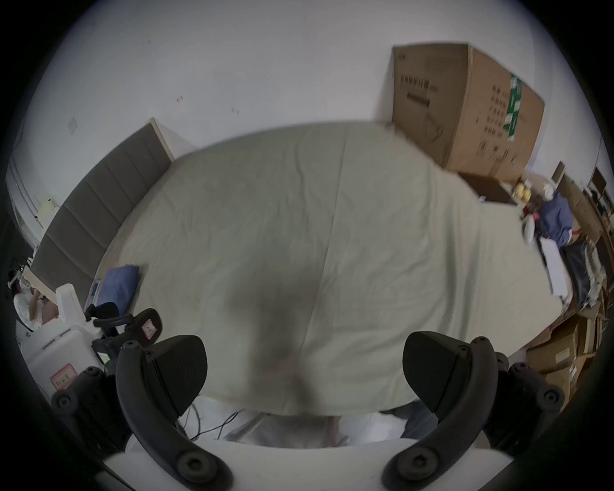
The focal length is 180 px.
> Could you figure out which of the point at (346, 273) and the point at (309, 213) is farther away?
the point at (309, 213)
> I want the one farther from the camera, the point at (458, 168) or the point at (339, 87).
the point at (339, 87)
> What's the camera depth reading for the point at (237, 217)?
47.3 cm
